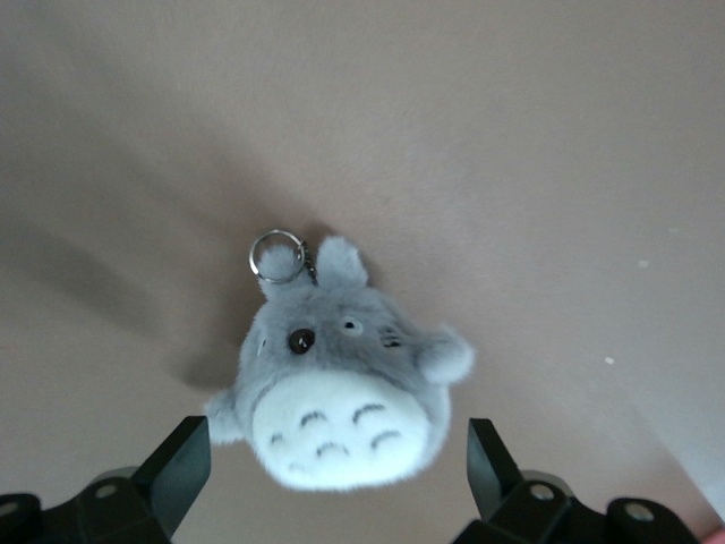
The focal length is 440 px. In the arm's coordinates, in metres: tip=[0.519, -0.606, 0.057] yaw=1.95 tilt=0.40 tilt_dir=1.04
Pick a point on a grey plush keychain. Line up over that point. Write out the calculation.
Grey plush keychain: pixel (337, 391)
Spot straight below the gripper: (338, 442)
Gap right in the picture ≈ -0.001 m
Gap up in the picture ≈ 0.027 m
Picture right, in the arm's axes = (cos(yaw), sin(yaw)) = (cos(1.95), sin(1.95)) = (-0.370, 0.929)
Picture up, in the arm's axes = (-sin(yaw), cos(yaw)) = (-0.929, -0.370)
Move = gap right · picture right + gap up · picture up = -0.001 · (-0.370, 0.929) + 0.027 · (-0.929, -0.370) = (-0.025, -0.011) m
Goal = tip + move = (0.519, -0.606) + (-0.025, -0.011) = (0.494, -0.617) m
Distance to move = √((-0.025)² + (-0.011)²) = 0.027 m
Lined up to begin with (within 0.02 m)? 0.027 ≥ 0.02, so no
